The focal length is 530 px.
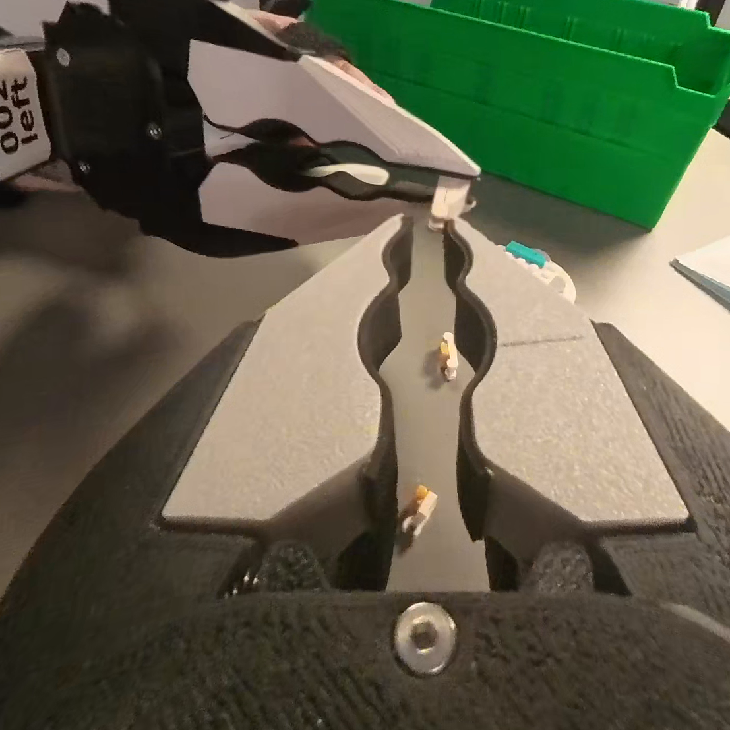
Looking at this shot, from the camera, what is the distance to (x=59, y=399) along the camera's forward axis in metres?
0.219

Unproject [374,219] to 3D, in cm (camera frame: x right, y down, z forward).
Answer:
(0.4, -4.9, 17.1)

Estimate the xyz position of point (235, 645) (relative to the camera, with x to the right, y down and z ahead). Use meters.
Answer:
(-0.011, 0.025, 0.057)

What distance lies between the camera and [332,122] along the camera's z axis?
0.155m

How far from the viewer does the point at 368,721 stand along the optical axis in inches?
2.03

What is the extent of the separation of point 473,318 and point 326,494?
0.145 feet

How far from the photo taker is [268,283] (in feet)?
0.879

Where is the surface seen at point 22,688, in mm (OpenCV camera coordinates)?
(-31, 29, 61)

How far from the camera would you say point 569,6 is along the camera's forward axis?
1.335 ft

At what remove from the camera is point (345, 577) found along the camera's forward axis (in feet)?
0.581

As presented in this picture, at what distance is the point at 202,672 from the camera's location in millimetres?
56

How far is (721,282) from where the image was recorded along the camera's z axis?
272 millimetres

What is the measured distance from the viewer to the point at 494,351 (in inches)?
3.48
